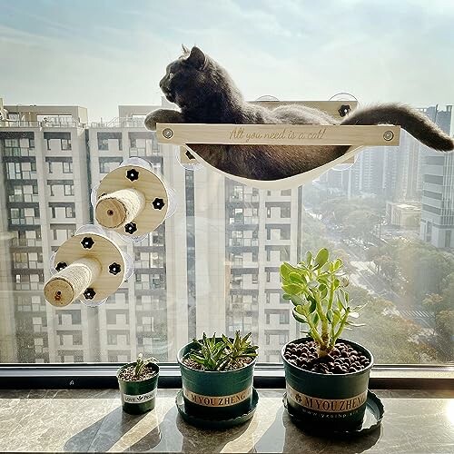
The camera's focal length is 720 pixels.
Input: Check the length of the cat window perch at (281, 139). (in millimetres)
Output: It's 454 millimetres long.
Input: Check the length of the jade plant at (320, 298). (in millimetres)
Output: It's 201 millimetres long.
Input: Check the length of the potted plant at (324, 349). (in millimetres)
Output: It's 363 millimetres long.
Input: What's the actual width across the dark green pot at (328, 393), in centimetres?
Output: Just about 16.2 centimetres.
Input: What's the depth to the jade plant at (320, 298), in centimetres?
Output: The jade plant at (320, 298) sits about 147.5 centimetres away.
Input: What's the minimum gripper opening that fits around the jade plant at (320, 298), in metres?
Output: Roughly 0.126 metres.
